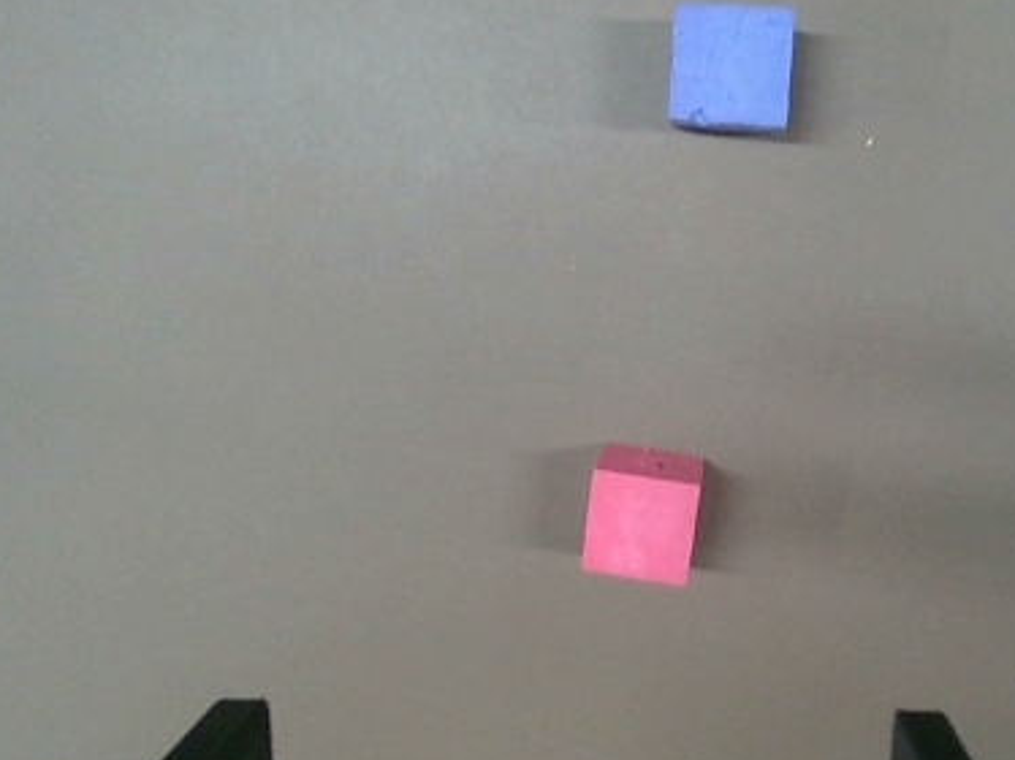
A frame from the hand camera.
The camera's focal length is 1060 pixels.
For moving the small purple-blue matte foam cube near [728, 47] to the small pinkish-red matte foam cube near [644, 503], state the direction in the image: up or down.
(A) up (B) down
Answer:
B
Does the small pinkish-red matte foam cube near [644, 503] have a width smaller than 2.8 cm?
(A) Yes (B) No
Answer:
B
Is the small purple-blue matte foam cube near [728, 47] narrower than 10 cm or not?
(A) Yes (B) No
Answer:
A
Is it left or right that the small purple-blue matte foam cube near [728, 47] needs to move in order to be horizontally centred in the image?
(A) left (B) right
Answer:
A
